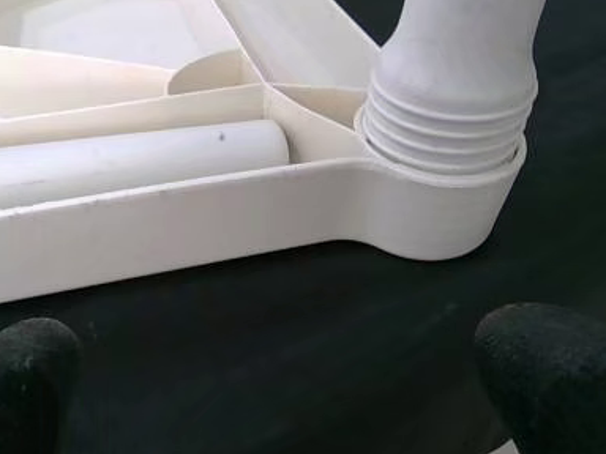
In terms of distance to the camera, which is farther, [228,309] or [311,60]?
[311,60]

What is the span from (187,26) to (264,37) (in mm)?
39

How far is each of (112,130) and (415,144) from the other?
0.094 metres

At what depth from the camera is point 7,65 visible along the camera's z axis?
0.222 metres

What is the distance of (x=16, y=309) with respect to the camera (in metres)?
0.180

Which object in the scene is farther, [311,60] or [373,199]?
[311,60]

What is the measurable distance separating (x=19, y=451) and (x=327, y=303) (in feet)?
0.441

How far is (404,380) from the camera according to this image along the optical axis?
18.9 centimetres

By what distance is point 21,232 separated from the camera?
0.162 meters

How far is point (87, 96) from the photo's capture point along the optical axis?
8.81 inches

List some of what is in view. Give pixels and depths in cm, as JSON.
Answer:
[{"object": "tabletop", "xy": [125, 212], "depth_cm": 17.0}, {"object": "leg", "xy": [456, 84], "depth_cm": 17.5}]

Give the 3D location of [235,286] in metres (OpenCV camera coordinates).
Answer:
(-0.021, 0.019, 0.199)

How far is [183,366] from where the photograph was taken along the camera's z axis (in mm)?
180

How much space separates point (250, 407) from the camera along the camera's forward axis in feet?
0.572

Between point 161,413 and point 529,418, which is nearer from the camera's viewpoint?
point 529,418

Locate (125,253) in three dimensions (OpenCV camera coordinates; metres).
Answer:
(-0.052, 0.008, 0.181)

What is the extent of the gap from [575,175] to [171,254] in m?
0.163

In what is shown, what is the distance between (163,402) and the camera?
6.72 inches
